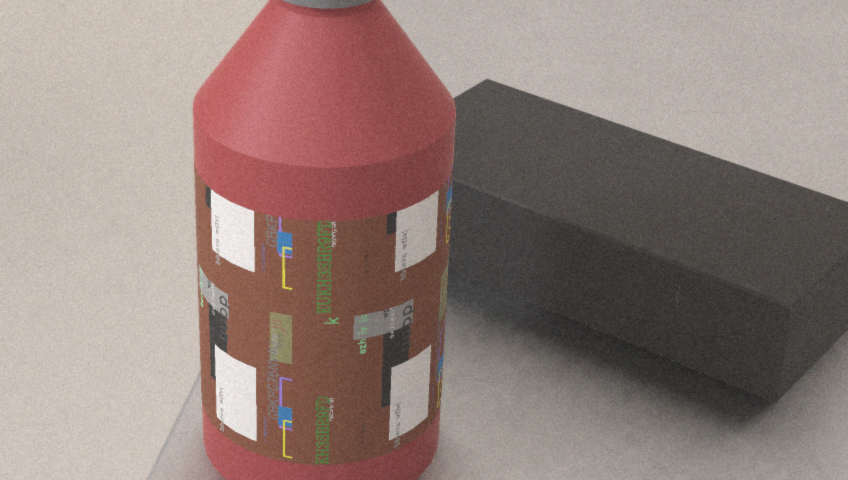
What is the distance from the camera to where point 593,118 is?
2.047 feet

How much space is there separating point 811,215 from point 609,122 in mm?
85

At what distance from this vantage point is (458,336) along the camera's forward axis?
1.857 ft

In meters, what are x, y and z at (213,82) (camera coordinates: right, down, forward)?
(-0.054, -0.040, 0.456)

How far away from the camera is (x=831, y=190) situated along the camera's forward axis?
2.163 feet

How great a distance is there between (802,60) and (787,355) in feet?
0.840

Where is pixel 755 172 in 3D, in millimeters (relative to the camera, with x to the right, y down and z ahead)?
(111, -23, 594)

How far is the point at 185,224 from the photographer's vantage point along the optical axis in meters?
2.057

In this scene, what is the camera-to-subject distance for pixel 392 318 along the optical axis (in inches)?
18.32

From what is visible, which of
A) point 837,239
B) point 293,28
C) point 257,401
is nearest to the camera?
point 293,28

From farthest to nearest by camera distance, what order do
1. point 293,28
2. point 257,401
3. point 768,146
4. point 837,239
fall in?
point 768,146
point 837,239
point 257,401
point 293,28

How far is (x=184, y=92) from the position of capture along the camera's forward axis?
2.353 meters

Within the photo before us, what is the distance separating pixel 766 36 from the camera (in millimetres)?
778

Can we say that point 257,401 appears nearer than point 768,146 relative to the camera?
Yes

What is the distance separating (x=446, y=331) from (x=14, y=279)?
1.446 meters

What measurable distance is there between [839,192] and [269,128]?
0.292 meters

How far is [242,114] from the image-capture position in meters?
0.442

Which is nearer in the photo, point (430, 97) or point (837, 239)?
point (430, 97)

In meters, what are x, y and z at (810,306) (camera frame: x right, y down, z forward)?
(0.117, 0.020, 0.536)

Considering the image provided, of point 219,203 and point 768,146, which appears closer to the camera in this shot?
point 219,203

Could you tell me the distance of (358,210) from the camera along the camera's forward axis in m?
0.444

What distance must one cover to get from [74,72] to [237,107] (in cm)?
200.3

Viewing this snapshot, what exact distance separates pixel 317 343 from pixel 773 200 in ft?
0.613
